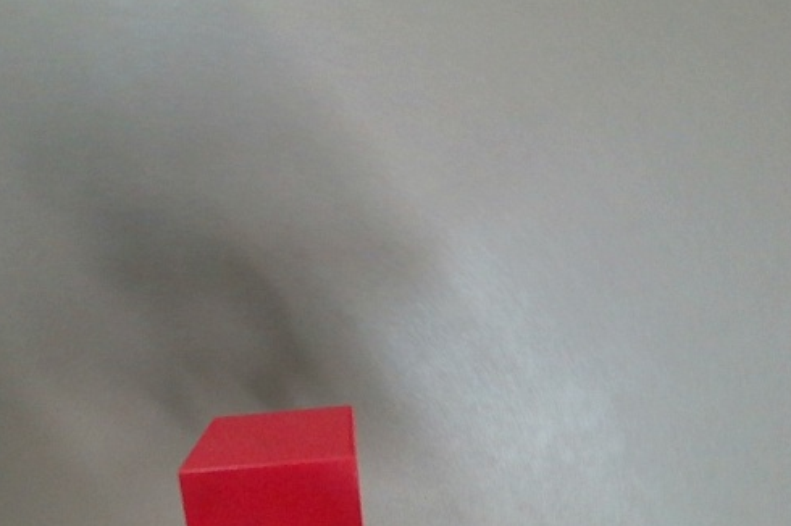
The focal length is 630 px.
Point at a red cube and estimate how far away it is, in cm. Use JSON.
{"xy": [268, 478], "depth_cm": 11.8}
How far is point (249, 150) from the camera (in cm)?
22.8
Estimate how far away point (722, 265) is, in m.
0.223
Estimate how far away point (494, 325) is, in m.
0.230
